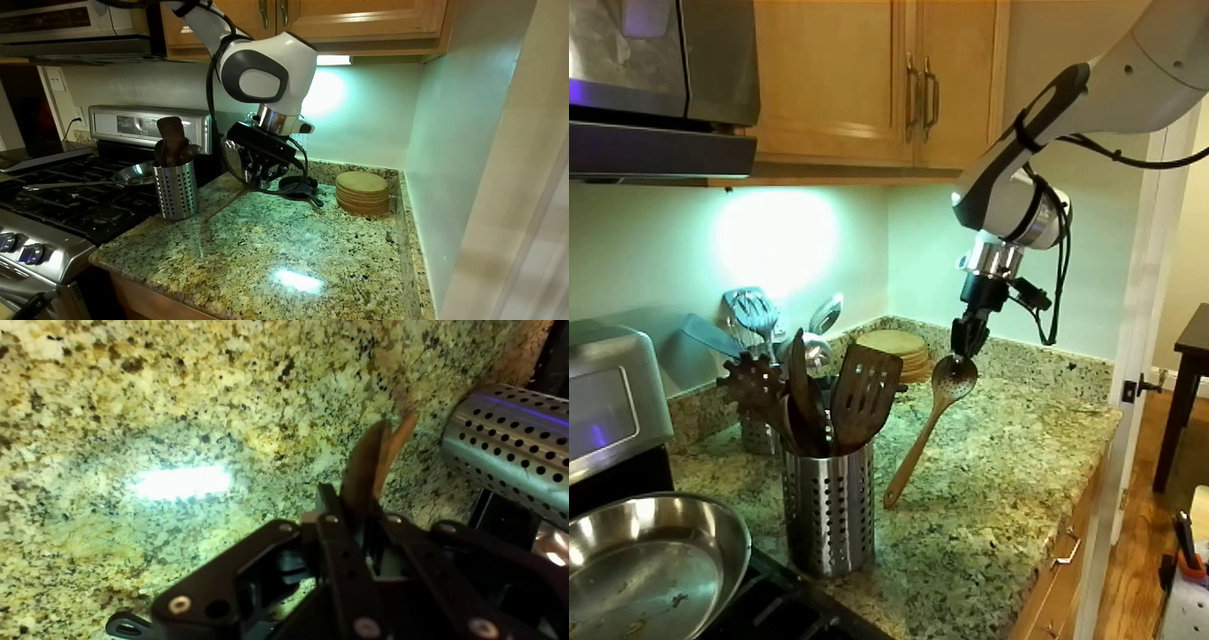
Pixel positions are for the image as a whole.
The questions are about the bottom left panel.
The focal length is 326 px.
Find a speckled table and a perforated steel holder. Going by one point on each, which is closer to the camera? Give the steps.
Speckled table: pixel (178, 408), depth ~ 27.3 cm
Perforated steel holder: pixel (511, 449), depth ~ 32.8 cm
Comparison: 27.3 < 32.8
Answer: speckled table
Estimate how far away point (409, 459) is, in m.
0.404
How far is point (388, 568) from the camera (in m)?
0.113
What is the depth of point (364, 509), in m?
0.138
